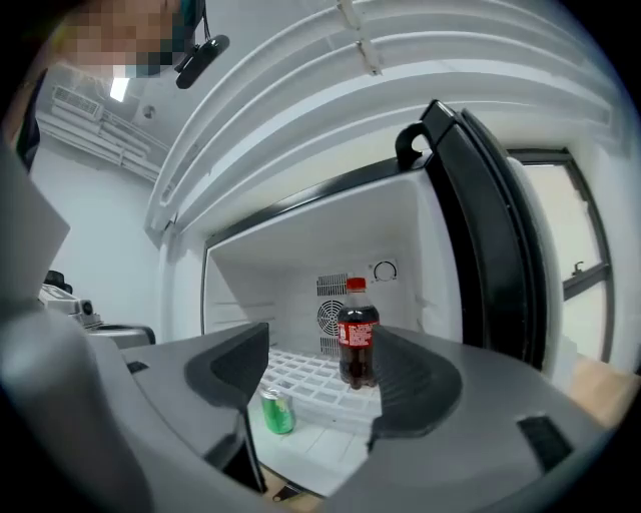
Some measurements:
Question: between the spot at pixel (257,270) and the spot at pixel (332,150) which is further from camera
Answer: spot at pixel (332,150)

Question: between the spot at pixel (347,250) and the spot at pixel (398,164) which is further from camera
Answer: spot at pixel (347,250)

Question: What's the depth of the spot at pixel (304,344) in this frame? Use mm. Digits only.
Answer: 350

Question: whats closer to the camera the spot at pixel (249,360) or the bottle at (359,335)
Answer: spot at pixel (249,360)

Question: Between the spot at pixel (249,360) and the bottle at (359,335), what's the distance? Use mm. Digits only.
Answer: 150

